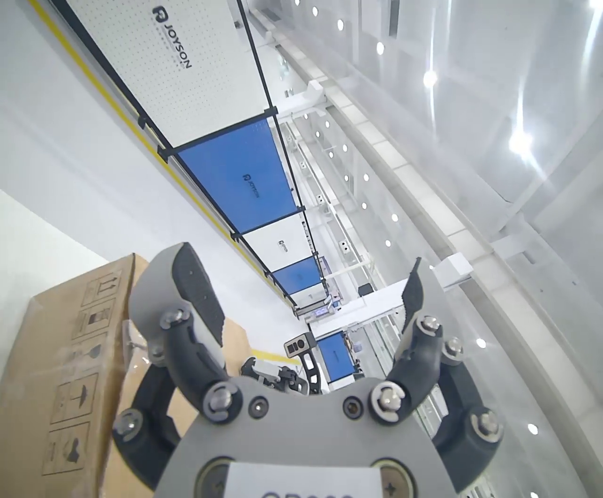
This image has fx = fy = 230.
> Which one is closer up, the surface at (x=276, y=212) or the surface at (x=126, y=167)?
The surface at (x=126, y=167) is closest.
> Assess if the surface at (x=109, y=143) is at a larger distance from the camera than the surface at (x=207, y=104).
no
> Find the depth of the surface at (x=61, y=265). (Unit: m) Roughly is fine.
0.3 m, roughly.
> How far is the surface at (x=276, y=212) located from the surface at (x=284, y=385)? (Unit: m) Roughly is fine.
Roughly 2.9 m.
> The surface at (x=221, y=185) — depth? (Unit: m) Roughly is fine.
2.6 m from the camera.
